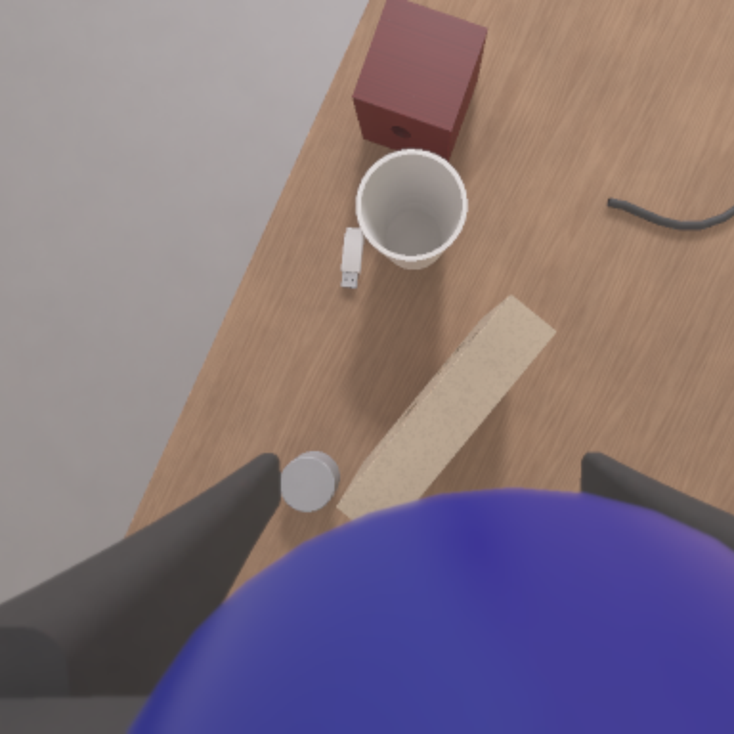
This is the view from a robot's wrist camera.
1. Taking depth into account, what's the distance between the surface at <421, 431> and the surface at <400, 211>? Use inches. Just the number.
8
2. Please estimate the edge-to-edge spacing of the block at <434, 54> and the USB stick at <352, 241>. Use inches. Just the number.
3
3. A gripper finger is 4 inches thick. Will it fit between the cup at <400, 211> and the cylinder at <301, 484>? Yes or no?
yes
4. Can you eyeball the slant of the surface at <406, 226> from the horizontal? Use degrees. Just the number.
1
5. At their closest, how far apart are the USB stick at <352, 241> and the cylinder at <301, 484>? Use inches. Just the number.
5
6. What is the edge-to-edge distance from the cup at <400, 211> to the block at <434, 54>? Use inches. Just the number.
1
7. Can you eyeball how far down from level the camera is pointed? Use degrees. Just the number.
83
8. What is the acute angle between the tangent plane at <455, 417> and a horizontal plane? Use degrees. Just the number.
0
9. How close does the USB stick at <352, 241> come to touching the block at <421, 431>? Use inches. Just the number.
4
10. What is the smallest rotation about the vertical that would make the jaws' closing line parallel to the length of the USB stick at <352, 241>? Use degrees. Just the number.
84
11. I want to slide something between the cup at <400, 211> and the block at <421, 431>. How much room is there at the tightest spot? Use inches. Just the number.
2
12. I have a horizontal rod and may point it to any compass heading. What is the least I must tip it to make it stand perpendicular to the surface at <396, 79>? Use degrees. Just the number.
90
